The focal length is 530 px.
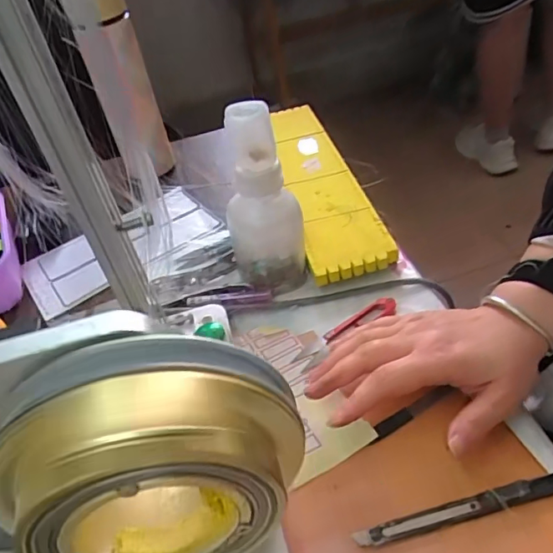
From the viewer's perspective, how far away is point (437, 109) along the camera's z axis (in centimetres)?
217.6

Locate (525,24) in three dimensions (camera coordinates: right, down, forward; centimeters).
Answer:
(81.3, -82.4, 172.2)

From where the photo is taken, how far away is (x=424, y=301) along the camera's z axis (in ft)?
1.503

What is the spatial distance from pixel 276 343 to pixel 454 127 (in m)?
2.080

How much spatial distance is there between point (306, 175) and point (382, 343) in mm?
275

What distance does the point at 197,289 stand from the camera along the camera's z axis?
49.0 centimetres

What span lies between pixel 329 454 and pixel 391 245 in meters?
0.206

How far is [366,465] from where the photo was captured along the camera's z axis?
13.90 inches

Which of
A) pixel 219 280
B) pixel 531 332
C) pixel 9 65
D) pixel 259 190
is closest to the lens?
pixel 9 65

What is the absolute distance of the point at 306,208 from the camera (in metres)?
0.543

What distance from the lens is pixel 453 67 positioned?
2050 mm

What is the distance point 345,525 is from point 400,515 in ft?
0.115

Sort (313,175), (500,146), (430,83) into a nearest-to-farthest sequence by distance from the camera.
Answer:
(313,175) < (500,146) < (430,83)

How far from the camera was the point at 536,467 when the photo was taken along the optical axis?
13.08 inches

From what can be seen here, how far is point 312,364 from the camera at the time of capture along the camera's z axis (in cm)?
42.0

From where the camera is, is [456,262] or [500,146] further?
[500,146]

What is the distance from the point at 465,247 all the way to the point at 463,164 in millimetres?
644

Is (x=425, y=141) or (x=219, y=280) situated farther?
(x=425, y=141)

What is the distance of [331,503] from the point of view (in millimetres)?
338

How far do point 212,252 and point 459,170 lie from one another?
1.647 meters

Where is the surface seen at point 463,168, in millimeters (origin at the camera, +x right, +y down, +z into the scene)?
(697, -404, 1963)

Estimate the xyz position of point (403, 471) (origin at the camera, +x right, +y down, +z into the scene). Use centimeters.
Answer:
(8.4, 12.9, 34.8)
